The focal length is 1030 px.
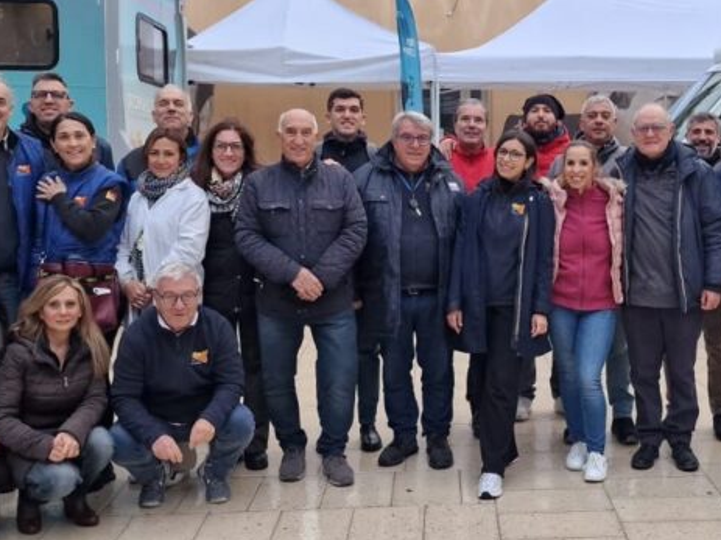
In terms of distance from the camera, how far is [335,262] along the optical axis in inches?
187

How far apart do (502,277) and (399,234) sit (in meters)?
0.55

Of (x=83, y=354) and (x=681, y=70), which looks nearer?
(x=83, y=354)

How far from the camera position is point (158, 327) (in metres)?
4.57

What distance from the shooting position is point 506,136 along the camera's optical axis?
480cm

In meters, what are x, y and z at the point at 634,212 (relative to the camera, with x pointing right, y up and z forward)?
(1.30, 0.27, 4.77)

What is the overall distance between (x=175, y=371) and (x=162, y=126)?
4.24ft

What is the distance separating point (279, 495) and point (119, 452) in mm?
777

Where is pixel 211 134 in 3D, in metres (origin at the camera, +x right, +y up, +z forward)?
(-0.71, 0.65, 4.97)

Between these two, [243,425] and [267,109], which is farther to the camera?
[267,109]

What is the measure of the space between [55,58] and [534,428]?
14.1 ft

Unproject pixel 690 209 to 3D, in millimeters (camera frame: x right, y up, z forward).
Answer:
(1550, 285, 4726)

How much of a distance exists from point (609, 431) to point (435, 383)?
111 cm

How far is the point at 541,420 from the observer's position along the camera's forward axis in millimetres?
5958

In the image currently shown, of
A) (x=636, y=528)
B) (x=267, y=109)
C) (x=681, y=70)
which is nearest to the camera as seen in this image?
(x=636, y=528)

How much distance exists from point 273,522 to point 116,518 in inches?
28.2

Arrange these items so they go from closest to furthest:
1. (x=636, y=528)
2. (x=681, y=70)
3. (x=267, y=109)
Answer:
(x=636, y=528) → (x=681, y=70) → (x=267, y=109)

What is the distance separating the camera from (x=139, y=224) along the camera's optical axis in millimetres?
4792

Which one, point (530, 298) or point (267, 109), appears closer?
point (530, 298)

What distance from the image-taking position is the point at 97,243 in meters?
4.81

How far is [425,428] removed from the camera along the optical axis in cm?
524

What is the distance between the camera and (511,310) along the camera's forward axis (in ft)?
15.7

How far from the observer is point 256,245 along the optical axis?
15.4 ft
